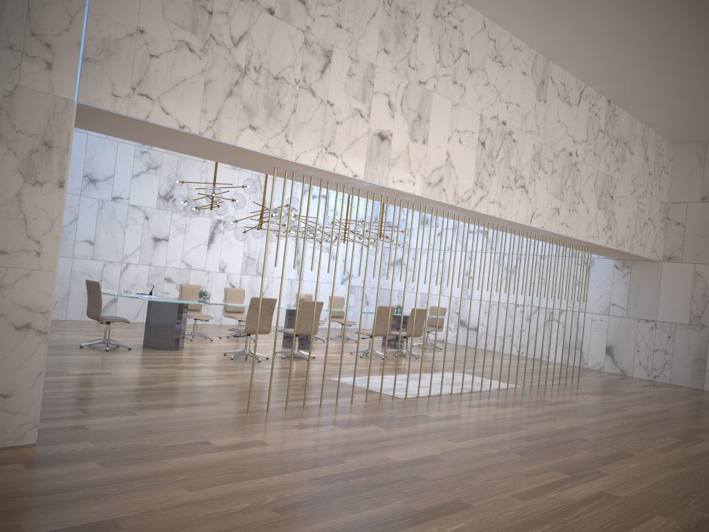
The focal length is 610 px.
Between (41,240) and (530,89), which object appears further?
(530,89)

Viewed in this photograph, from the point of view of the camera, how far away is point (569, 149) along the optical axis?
9764 mm

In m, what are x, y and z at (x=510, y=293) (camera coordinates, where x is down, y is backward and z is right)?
(0.68, -15.38, 3.91)

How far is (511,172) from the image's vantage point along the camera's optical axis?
862cm

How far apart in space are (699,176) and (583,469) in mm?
9497

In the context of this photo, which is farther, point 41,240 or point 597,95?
point 597,95

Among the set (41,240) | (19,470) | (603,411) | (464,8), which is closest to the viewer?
(19,470)

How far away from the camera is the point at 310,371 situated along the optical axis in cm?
911

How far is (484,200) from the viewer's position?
820 centimetres

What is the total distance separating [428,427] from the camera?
6.32 meters

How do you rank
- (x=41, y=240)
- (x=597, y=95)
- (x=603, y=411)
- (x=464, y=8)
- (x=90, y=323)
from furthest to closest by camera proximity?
(x=90, y=323) > (x=597, y=95) > (x=603, y=411) > (x=464, y=8) > (x=41, y=240)

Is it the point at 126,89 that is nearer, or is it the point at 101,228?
the point at 126,89

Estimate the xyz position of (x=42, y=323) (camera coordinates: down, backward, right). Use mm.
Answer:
(416, -4415, -2243)

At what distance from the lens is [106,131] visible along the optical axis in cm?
550

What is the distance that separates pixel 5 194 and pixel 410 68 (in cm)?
449

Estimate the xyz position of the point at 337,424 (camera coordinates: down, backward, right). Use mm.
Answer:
(1549, -5985, -165)

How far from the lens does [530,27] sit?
8.14 metres

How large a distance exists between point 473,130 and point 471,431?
12.6 feet

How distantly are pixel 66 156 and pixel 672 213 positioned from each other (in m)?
12.1

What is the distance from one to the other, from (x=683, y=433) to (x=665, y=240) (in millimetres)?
6504

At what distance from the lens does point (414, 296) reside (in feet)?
57.6

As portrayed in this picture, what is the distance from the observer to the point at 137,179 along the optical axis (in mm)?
13100

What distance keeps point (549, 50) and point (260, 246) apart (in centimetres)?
879
